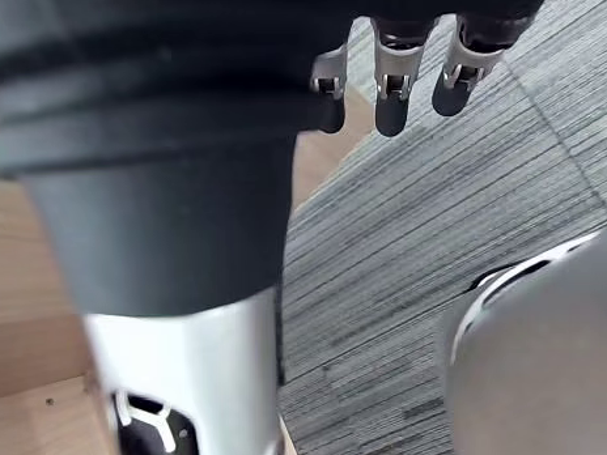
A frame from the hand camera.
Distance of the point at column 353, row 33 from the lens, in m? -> Approximately 0.651 m.
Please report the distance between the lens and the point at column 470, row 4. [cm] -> Approximately 7.3 cm.
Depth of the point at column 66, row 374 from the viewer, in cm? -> Approximately 71.8 cm.
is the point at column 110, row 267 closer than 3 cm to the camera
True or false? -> False.
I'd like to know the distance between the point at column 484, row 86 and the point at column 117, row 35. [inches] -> Approximately 24.4 in.
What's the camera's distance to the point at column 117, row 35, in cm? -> Approximately 4.0 cm.
